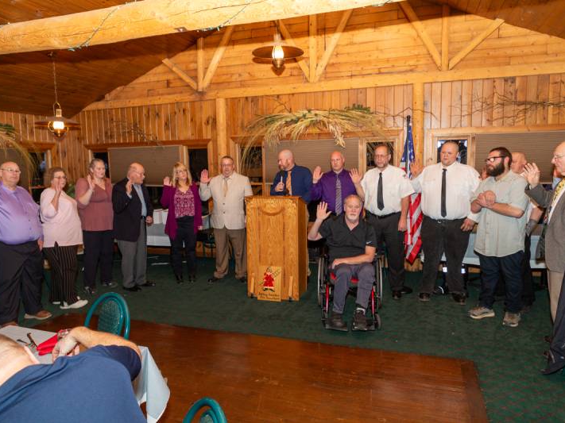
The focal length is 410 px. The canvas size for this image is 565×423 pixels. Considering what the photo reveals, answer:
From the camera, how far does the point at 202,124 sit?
7150mm

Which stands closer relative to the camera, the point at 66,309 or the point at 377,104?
the point at 66,309

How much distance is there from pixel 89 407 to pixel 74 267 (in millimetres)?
4074

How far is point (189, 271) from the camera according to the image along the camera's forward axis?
18.8ft

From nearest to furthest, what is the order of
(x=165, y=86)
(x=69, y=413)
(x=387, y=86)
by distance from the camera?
1. (x=69, y=413)
2. (x=387, y=86)
3. (x=165, y=86)

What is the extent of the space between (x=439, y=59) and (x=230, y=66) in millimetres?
3292

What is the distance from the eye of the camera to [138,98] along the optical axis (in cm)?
753

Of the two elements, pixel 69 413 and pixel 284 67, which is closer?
pixel 69 413

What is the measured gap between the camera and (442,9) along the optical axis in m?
5.75

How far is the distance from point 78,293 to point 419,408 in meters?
4.37

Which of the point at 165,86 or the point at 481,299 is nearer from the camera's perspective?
the point at 481,299

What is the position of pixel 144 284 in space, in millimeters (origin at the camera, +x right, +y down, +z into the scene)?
(-1838, 973, 5506)

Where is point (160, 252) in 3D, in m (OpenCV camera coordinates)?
(-2.24, 0.76, 7.63)

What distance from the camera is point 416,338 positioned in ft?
12.2

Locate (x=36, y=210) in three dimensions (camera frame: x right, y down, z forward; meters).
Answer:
(-2.41, -0.01, 4.05)

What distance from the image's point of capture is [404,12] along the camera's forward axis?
5905 mm

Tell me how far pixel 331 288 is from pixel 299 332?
62 centimetres

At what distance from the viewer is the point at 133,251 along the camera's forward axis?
17.3 feet

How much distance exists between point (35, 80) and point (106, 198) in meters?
2.81

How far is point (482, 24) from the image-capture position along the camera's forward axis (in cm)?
563

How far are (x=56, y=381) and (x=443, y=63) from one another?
606 cm

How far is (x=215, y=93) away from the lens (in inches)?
275

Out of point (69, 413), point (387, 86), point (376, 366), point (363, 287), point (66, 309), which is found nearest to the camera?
point (69, 413)
